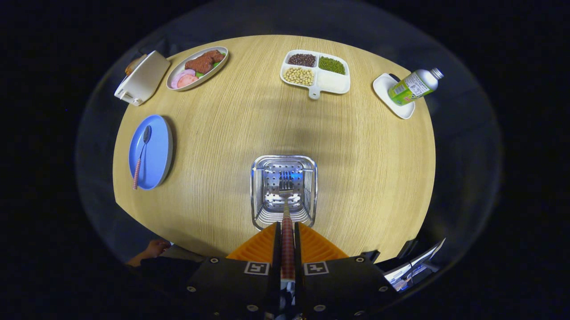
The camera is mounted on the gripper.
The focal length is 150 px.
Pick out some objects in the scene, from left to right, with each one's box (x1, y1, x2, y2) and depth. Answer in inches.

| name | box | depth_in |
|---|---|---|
| white divided plate | [280, 49, 350, 100] | 9.9 |
| white divided plate | [373, 73, 415, 119] | 10.4 |

